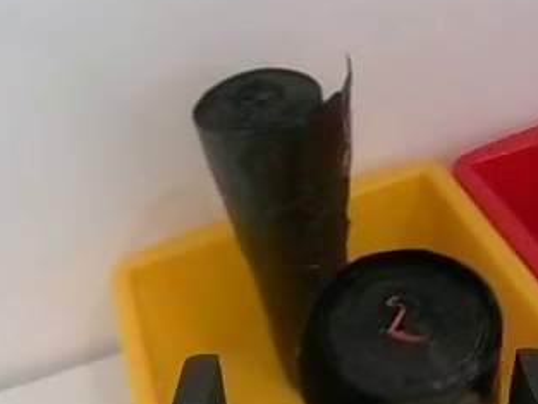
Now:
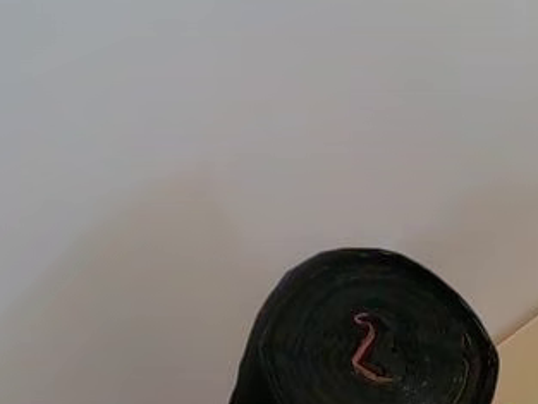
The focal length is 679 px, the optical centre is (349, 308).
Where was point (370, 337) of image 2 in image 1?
moved
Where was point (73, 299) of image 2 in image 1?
out of view
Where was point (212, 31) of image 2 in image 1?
out of view
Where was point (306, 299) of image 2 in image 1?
moved
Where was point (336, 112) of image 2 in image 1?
out of view
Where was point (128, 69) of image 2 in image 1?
out of view
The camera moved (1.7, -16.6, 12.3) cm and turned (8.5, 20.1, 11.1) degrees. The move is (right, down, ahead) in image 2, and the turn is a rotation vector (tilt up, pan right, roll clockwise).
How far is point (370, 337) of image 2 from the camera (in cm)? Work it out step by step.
Same point in image 1: it moved, so can't triangulate
Estimated depth ≈ 14.1 cm
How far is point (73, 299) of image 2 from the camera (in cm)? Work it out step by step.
Same point in image 1: out of view, so can't triangulate
Estimated depth ≈ 19.4 cm
